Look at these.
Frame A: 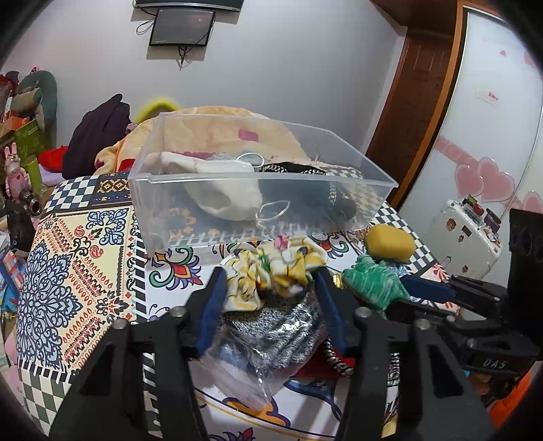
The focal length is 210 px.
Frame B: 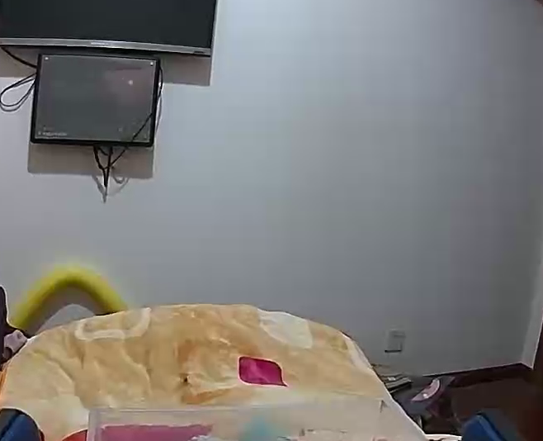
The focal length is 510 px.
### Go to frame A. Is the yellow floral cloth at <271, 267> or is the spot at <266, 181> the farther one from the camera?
the spot at <266, 181>

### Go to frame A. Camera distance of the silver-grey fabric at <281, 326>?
10.1cm

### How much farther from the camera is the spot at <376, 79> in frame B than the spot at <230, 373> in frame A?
178.6cm

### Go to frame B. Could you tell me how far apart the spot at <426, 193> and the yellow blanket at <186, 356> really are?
142.2cm

